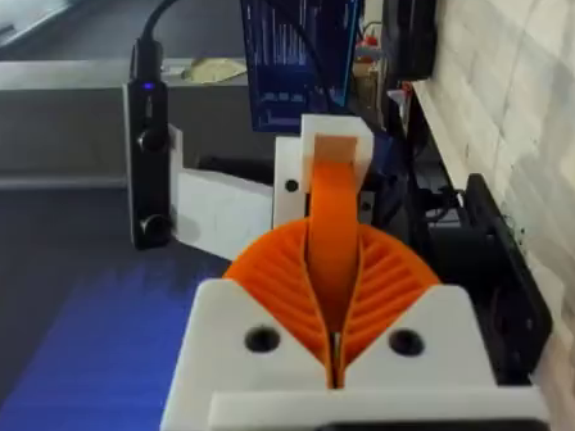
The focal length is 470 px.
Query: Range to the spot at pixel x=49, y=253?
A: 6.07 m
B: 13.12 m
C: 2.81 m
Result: C
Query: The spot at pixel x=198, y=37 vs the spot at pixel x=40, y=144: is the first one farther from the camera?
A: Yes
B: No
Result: A
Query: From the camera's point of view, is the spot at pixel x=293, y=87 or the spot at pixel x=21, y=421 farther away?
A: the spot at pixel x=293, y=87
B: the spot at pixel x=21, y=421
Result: B
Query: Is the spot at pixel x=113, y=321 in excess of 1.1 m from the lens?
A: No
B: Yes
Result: B
